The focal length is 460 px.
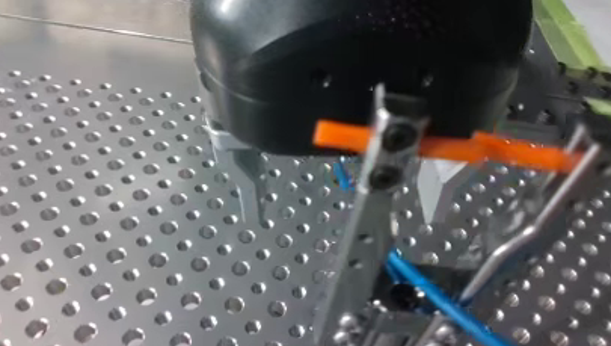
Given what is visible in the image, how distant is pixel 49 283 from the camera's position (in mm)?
210

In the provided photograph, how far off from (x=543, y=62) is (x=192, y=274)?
367 mm

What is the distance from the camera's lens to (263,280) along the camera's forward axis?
22.4 cm

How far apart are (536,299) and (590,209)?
0.302 feet

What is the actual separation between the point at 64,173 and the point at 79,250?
5.4cm

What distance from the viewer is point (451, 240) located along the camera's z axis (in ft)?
0.842

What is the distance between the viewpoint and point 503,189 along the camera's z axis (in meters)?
0.293

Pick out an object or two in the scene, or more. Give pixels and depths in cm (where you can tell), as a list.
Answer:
- fork clip (368, 221): 6.7 cm
- blue cable (439, 304)

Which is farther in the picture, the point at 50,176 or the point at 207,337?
the point at 50,176

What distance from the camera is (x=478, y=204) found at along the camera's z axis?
280 mm

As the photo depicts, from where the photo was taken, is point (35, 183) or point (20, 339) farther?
point (35, 183)

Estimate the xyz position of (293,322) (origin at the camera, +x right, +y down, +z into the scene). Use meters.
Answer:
(-0.006, 0.069, 0.211)

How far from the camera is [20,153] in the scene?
26.2 cm

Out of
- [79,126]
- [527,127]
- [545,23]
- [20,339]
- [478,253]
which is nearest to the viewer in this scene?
[478,253]

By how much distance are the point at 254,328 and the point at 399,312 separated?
138 millimetres

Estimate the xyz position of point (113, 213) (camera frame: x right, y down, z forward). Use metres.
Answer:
(-0.100, 0.021, 0.241)

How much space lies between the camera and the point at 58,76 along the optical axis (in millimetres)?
314

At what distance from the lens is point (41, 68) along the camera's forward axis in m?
0.318
